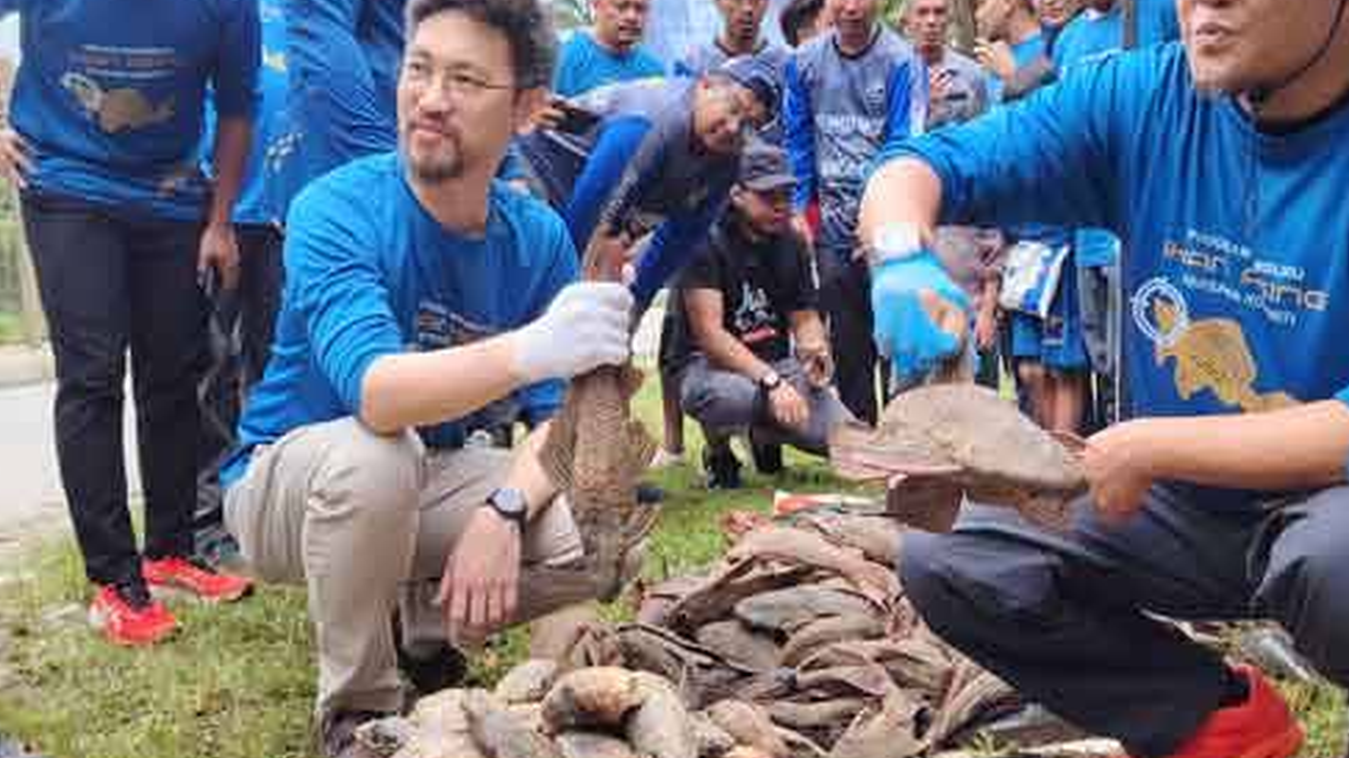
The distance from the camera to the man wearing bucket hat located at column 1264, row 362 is 210 centimetres.
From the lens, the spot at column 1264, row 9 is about 191 centimetres away.
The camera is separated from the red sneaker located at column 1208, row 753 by 228 centimetres.
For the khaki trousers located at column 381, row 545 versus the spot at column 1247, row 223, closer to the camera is the spot at column 1247, row 223.
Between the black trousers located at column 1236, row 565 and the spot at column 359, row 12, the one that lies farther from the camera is the spot at column 359, row 12.
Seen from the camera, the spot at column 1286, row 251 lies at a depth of 203 centimetres.
